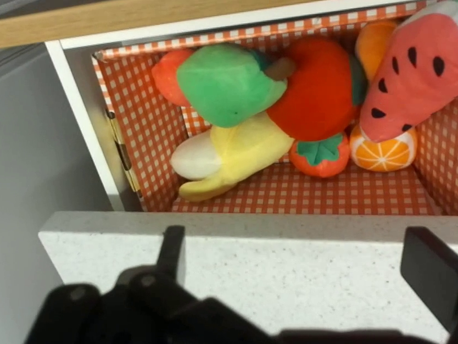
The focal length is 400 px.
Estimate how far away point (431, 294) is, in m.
0.138
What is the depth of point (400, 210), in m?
0.339
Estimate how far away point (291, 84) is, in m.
0.297
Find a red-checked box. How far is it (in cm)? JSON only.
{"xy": [301, 195], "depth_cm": 37.9}
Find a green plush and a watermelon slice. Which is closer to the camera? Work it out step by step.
Green plush: at (223, 85), depth ~ 29.2 cm
Watermelon slice: at (426, 72), depth ~ 21.2 cm
Compare the depths: 21.2 < 29.2
Closer: watermelon slice
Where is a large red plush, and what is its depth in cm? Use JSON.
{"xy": [314, 88], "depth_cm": 29.1}
